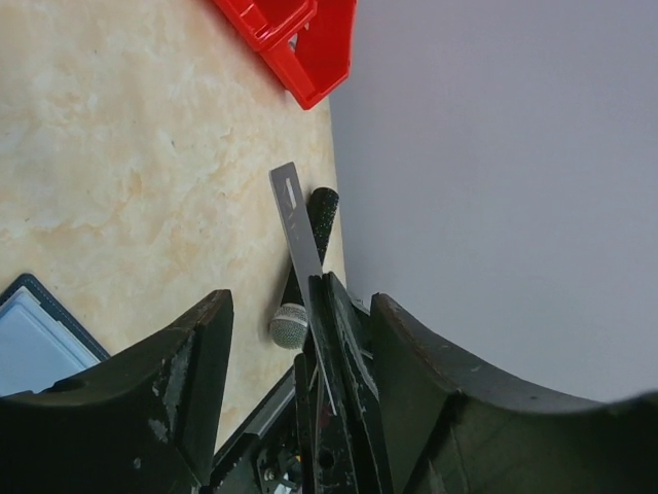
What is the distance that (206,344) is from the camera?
104 mm

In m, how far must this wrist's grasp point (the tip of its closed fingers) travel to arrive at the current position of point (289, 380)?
0.461

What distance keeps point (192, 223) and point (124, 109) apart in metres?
0.116

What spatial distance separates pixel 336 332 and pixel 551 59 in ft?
1.991

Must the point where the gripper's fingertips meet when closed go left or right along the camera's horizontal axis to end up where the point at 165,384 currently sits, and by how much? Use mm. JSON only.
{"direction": "left", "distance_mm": 18}

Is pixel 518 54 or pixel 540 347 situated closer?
pixel 518 54

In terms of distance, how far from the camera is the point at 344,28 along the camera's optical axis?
554 millimetres

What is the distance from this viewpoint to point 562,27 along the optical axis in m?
0.609

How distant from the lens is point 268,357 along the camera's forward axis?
1.747ft

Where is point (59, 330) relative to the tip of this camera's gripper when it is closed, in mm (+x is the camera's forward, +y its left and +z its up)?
(121, 162, -34)

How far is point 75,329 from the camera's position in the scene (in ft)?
0.929

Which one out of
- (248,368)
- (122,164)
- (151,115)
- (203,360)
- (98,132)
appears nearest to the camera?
(203,360)

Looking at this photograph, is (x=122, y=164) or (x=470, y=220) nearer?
(x=122, y=164)

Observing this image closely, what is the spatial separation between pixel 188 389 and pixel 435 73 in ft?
2.252

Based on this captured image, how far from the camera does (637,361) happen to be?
2.306 ft

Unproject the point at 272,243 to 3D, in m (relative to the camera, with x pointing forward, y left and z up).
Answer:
(0.539, 0.070, 0.004)

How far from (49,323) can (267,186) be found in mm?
306

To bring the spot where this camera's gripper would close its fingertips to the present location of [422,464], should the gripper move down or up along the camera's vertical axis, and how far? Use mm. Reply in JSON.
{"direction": "down", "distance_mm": 21}

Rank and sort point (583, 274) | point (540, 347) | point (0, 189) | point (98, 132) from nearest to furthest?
point (0, 189) < point (98, 132) < point (583, 274) < point (540, 347)

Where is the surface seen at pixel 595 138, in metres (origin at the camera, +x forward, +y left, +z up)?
(0.634, -0.366, 0.150)

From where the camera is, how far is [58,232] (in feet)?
0.902

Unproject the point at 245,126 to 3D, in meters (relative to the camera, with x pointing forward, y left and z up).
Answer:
(0.477, 0.092, 0.131)

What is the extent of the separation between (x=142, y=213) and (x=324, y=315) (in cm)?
22.2

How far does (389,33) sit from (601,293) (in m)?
0.509

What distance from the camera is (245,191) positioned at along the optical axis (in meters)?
0.479

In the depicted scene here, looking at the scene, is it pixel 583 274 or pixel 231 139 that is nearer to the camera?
pixel 231 139

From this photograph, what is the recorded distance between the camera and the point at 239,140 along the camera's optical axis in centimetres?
46.6
